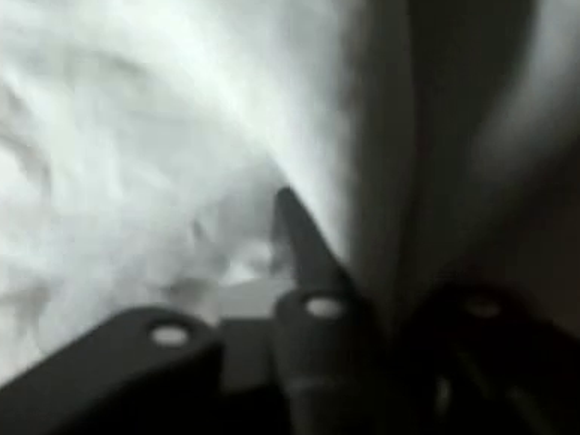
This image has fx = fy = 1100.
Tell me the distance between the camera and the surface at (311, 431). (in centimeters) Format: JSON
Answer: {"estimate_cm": 10.0}
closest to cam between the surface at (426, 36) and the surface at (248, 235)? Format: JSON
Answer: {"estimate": "surface at (426, 36)"}
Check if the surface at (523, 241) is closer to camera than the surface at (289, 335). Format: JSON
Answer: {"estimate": false}
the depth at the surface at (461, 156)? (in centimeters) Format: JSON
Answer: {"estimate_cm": 14.8}
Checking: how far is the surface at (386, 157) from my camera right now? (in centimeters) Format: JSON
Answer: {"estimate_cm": 14.2}
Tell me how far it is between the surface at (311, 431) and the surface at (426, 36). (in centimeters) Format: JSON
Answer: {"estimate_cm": 6.6}
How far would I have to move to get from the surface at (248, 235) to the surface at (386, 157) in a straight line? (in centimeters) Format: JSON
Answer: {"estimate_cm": 4.0}
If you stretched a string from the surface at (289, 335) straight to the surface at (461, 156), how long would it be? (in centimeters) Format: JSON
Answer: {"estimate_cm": 3.9}
